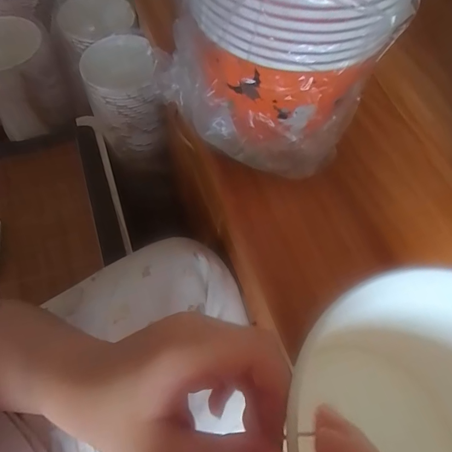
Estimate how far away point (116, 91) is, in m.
0.731
